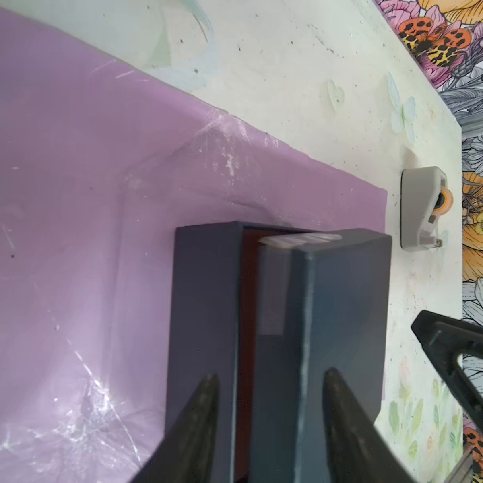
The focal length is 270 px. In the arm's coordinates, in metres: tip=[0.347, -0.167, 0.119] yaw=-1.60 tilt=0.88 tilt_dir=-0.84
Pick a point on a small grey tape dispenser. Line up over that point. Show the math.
Small grey tape dispenser: at (420, 209)
Where the gripper would land: (158, 330)
Gap right in the image ≈ 0.363 m
Gap up in the image ≈ 0.110 m
Image right, in the arm's axes = (cos(yaw), sin(yaw)) = (cos(-1.60), sin(-1.60)) = (-0.029, -1.000)
Image up, in the arm's axes = (-sin(yaw), cos(yaw)) = (1.000, -0.029)
Move = gap right × image right + gap up × image up = 0.363 × (-0.029, -1.000) + 0.110 × (1.000, -0.029) = (0.099, -0.366) m
New position = tip + move = (0.347, -0.167) + (0.099, -0.366) = (0.446, -0.533) m
Distance to move = √(0.099² + (-0.366)²) = 0.379 m
Already lined up (within 0.02 m)? 0.379 ≥ 0.02, so no
